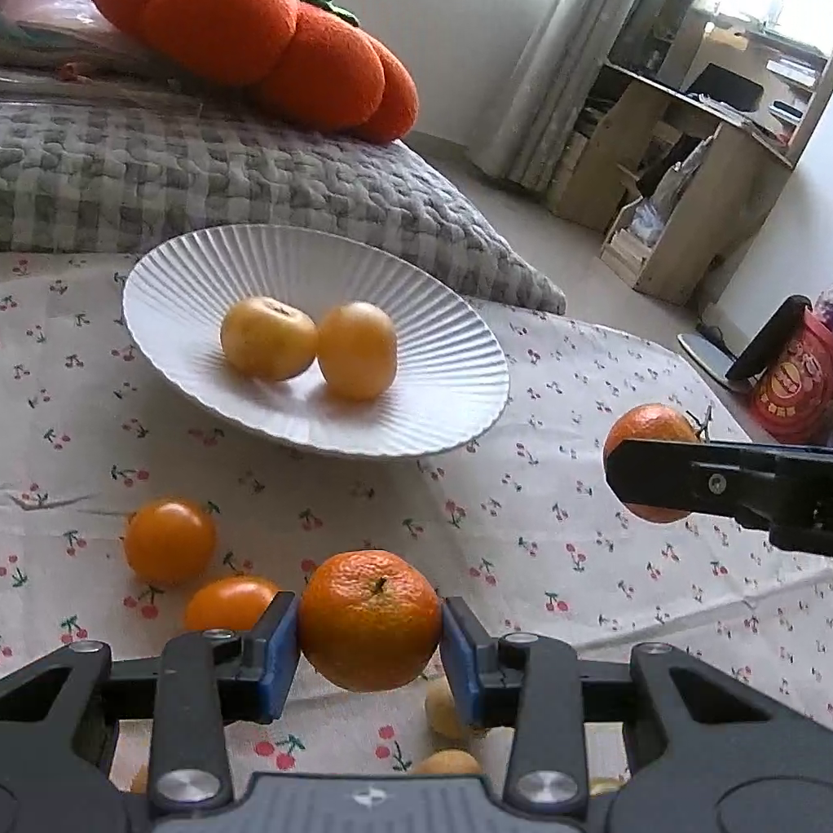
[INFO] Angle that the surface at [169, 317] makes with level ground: 26°
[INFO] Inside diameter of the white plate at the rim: 19.6cm
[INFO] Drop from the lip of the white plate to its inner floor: 3.4cm
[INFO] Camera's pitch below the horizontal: 35°
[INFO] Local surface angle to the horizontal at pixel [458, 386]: 30°
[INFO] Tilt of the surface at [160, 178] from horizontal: 36°
